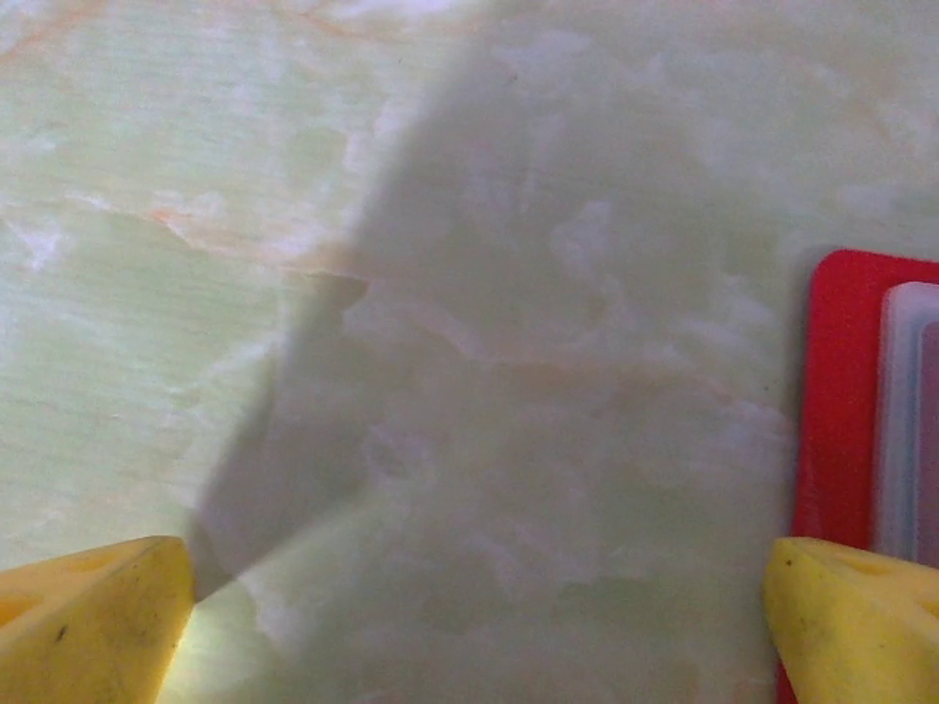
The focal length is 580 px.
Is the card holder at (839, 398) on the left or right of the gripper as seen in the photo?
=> I'd say right.
